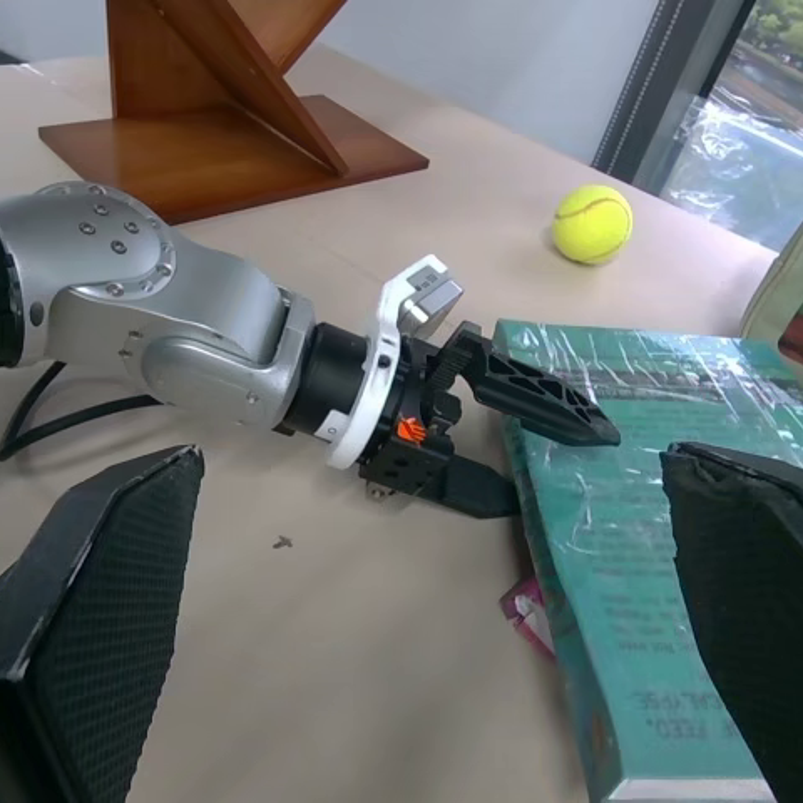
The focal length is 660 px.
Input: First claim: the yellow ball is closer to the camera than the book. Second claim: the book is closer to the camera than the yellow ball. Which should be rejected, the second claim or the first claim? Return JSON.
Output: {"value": "the first claim"}
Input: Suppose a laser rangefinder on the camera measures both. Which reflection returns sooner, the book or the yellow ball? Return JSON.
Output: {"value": "the book"}
